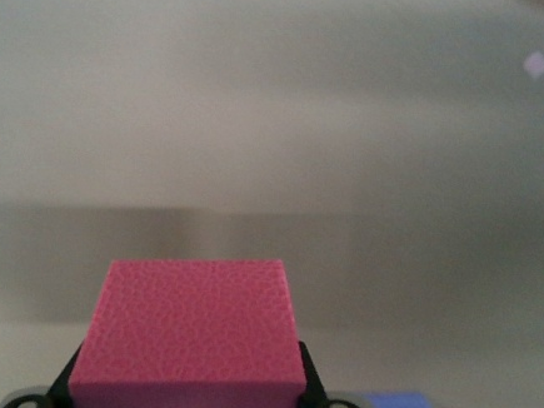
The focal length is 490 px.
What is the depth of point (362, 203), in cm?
23.0
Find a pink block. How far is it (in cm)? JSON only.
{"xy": [186, 379], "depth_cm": 11.6}
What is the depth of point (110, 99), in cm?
20.4
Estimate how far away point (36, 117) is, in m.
0.206
